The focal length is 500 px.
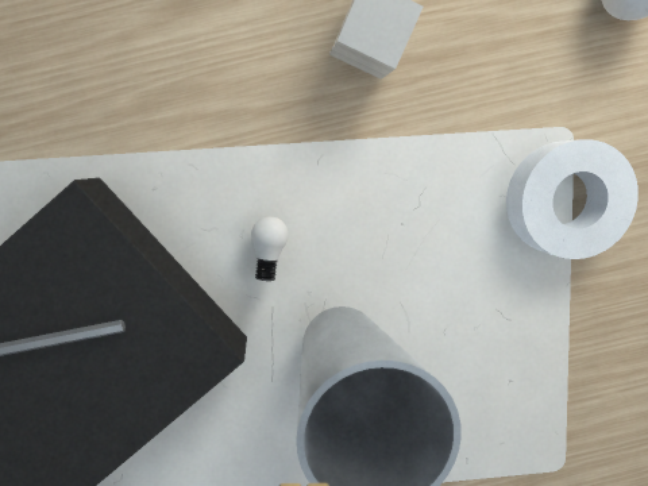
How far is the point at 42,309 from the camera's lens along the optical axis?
0.243 meters

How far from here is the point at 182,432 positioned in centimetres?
30.3

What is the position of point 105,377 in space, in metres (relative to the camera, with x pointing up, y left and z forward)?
(-0.069, 0.112, 0.252)

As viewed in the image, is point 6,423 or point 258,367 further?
point 258,367

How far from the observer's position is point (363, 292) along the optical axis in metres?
0.301

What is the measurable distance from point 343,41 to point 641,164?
19.7 cm

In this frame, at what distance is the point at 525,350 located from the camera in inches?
12.55

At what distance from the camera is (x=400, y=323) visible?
0.307m

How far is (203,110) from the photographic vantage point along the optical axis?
0.275 m

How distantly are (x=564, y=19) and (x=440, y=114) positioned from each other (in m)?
0.086

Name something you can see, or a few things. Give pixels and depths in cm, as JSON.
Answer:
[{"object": "bulb", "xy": [269, 246], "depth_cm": 27.1}, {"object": "cup", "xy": [370, 408], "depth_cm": 26.9}, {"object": "box", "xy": [66, 385], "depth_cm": 25.1}, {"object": "block", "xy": [375, 34], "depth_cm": 24.9}]

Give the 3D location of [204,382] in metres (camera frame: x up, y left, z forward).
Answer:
(-0.073, 0.062, 0.258)

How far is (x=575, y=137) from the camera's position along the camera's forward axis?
0.990 feet

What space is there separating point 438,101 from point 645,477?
0.284 metres

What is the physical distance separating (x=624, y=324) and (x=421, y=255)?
139 mm

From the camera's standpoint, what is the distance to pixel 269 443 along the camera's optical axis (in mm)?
310
